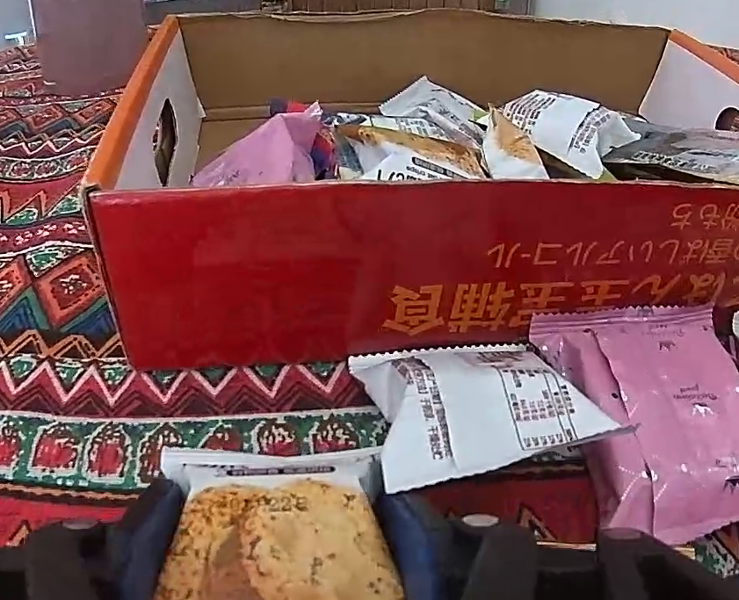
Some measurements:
How far into the scene is the spot at pixel (307,223), counting from the camera in centimeters? Roughly is fine. Reply in plain English. -> Close to 18cm.
From where this photo was taken, how far away is the spot at pixel (612,263) in centimeters? Roughly is fine. Reply in plain English. -> Approximately 21cm.
From this vantage point, how far off is the spot at pixel (713,204) in centimeters? Roughly is fine. Reply in plain English. -> 20cm.
